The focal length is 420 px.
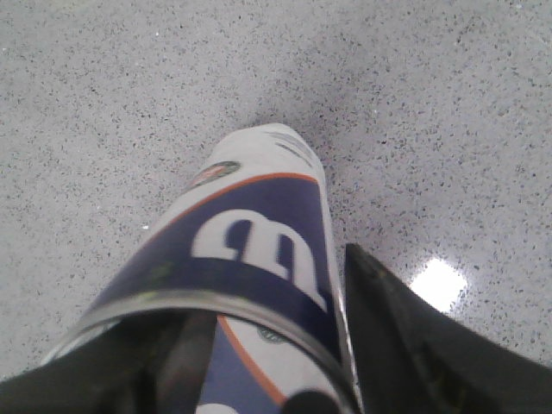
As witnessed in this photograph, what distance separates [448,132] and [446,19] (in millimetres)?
81

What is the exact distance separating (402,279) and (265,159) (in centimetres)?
15.9

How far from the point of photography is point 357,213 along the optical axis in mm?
290

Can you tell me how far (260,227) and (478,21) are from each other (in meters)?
0.262

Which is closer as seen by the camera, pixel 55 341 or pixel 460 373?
pixel 460 373

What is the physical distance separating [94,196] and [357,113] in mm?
208

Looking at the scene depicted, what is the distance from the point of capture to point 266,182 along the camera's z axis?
143 mm

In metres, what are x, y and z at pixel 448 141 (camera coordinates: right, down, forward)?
(0.116, -0.032, 0.286)

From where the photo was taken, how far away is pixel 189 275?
92 mm

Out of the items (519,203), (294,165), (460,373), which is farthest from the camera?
(519,203)

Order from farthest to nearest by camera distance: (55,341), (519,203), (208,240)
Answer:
1. (55,341)
2. (519,203)
3. (208,240)

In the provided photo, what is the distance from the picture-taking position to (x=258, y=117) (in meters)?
0.312

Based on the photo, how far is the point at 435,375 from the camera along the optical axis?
7.0cm

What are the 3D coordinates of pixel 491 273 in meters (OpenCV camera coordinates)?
(0.136, 0.055, 0.270)

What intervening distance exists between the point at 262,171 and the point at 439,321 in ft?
0.282

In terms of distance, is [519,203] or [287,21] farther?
[287,21]

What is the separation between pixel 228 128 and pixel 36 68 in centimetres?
17.6

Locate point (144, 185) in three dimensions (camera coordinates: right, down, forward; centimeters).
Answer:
(-10.0, -0.2, 32.0)

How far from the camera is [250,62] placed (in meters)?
0.320

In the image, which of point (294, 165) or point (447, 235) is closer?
point (294, 165)

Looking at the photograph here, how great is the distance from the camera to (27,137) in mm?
344

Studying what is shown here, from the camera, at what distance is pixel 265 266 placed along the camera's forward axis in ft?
0.332

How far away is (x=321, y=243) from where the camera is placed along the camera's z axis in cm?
13.0
